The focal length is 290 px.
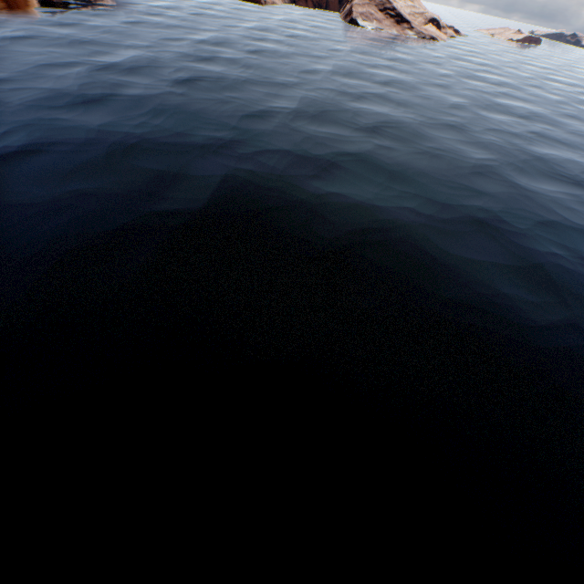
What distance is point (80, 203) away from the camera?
1497 centimetres

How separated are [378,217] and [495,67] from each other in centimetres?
8056

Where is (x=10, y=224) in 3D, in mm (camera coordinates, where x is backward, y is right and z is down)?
(-13336, -12857, -3105)

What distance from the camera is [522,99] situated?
47969mm

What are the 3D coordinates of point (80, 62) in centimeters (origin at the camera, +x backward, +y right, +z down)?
(-2941, -2127, -2311)

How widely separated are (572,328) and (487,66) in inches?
3226

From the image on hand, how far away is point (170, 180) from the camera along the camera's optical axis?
57.6 feet

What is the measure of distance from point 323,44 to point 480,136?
4194 cm

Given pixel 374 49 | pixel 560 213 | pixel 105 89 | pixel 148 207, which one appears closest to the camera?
pixel 148 207

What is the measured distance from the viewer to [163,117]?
2347cm

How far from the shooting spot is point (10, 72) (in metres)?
25.2

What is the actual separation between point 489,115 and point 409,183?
27918 millimetres

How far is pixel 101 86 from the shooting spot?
85.1 ft

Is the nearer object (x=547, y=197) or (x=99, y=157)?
(x=99, y=157)

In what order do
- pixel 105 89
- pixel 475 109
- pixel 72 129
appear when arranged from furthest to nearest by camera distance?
pixel 475 109 → pixel 105 89 → pixel 72 129

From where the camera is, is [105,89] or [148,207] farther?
[105,89]

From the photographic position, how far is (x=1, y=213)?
539 inches

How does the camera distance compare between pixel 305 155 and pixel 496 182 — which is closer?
pixel 305 155

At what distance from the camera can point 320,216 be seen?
17.1m

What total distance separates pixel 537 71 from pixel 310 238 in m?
97.8

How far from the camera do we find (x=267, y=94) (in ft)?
102

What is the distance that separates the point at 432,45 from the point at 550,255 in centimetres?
9103

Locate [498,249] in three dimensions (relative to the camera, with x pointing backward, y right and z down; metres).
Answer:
(-17.53, 12.41, -2.55)
